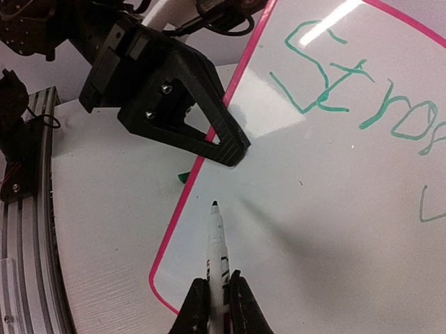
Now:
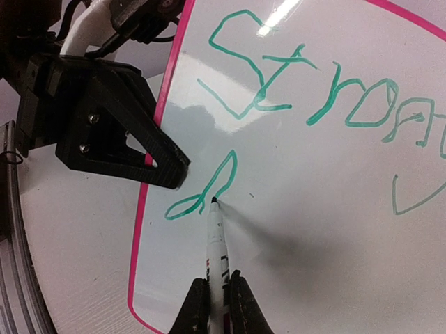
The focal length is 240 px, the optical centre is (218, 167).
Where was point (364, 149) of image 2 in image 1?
[403, 158]
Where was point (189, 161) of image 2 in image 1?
[250, 144]
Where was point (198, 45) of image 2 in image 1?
[274, 43]
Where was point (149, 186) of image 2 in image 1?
[205, 160]
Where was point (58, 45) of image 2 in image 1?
[134, 17]
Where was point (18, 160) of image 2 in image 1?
[55, 124]
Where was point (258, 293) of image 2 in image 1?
[286, 279]
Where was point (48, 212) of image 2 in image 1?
[79, 178]
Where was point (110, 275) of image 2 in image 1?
[132, 248]
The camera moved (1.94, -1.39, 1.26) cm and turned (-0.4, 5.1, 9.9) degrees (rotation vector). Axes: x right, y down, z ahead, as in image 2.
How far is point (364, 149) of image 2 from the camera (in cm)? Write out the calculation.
Match in image 1: (403, 158)
Lens distortion: too large to triangulate
Depth by eye ≈ 10.1 cm
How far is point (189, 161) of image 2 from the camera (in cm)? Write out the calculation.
Match in image 1: (250, 144)
Lens distortion: small
With the camera's turn undone = (250, 144) rotated by (0.4, -5.1, -9.9) degrees = (224, 139)
Parallax in x = 224 - 189 = 35 px
Pixels from centre = 224 - 218 = 6 px
Depth = (focal length × move right - pixels from centre × move ahead) / parallax = (240 × 1.94 - 6 × 1.26) / 35 = (465.6 - 7.56) / 35 = 458.04 / 35 = 13.1 cm
